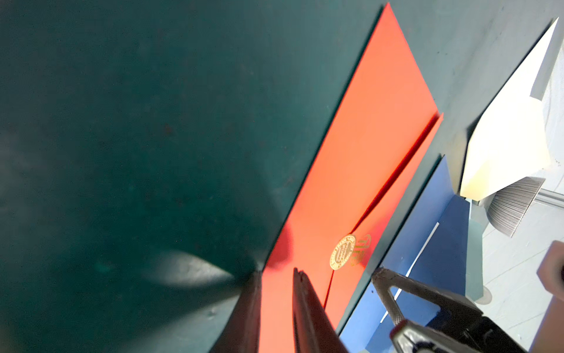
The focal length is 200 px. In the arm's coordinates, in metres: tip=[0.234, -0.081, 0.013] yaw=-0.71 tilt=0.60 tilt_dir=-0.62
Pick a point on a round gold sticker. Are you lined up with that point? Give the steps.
Round gold sticker: pixel (341, 254)
Spot straight below the gripper: (273, 273)
Error right in the picture ~ 0.055 m
Error up in the picture ~ -0.019 m (measured parallel to the ground, though from here the point appears above the landing spot)
Picture right, in the arm's axes = (cos(yaw), sin(yaw)) = (cos(-0.71), sin(-0.71)) = (0.758, -0.652)
Picture up, in the arm's axes = (-sin(yaw), cos(yaw)) = (0.652, 0.758)
Move = error right * picture right + error up * picture up = 0.055 * (0.758, -0.652) + (-0.019) * (0.652, 0.758) = (0.029, -0.050) m
Goal = tip + move = (0.234, -0.081) + (0.029, -0.050) = (0.263, -0.131) m
Length of the move = sqrt(0.029**2 + (-0.050)**2) = 0.058 m
Lined up (within 0.02 m)? 0.058 >= 0.02, so no
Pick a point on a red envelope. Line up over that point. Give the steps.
Red envelope: pixel (386, 121)
Spot straight below the gripper: (273, 273)
Error right in the picture ~ 0.078 m
Error up in the picture ~ 0.061 m
Picture right, in the arm's axes = (cos(yaw), sin(yaw)) = (cos(-0.71), sin(-0.71)) = (0.758, -0.652)
Picture up, in the arm's axes = (-sin(yaw), cos(yaw)) = (0.652, 0.758)
Move = error right * picture right + error up * picture up = 0.078 * (0.758, -0.652) + 0.061 * (0.652, 0.758) = (0.099, -0.005) m
Goal = tip + move = (0.234, -0.081) + (0.099, -0.005) = (0.333, -0.086) m
Length of the move = sqrt(0.099**2 + (-0.005)**2) = 0.099 m
Lined up already (within 0.02 m)? 0.099 >= 0.02, so no
